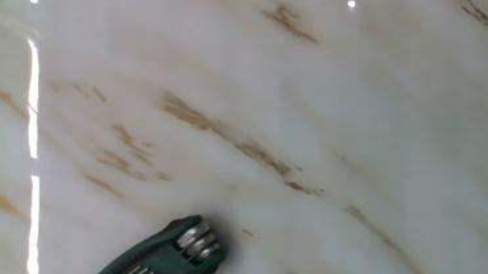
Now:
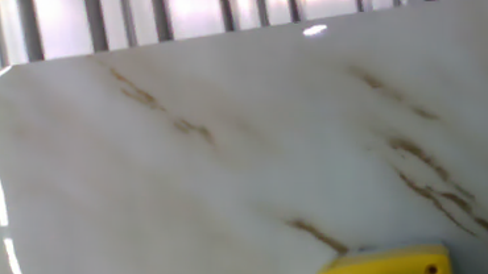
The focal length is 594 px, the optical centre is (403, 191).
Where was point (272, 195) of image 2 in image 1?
out of view
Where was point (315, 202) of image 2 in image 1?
out of view
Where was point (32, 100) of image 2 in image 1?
[386, 5]
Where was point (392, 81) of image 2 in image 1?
out of view
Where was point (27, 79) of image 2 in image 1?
out of view
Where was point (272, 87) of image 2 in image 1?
out of view
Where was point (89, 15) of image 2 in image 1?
out of view
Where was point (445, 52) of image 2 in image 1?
out of view
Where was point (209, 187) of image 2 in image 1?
out of view
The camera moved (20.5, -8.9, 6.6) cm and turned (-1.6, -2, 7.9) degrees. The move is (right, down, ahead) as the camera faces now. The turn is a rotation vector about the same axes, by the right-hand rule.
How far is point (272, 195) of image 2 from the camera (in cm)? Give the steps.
Match in image 1: out of view, so can't triangulate
Depth by eye ≈ 35.6 cm
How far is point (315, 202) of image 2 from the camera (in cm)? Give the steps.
Match in image 1: out of view, so can't triangulate
Depth by eye ≈ 35.5 cm
